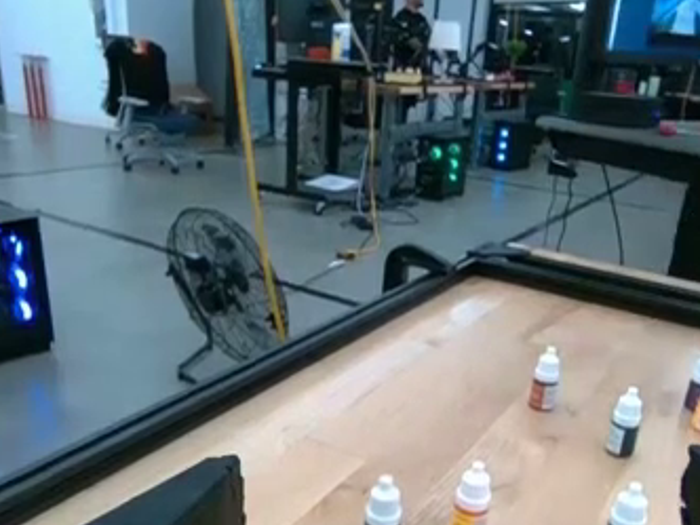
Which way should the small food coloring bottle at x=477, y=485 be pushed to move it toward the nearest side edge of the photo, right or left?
right
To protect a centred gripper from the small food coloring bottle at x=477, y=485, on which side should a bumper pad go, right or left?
right
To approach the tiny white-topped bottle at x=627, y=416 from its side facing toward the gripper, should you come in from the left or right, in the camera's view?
left
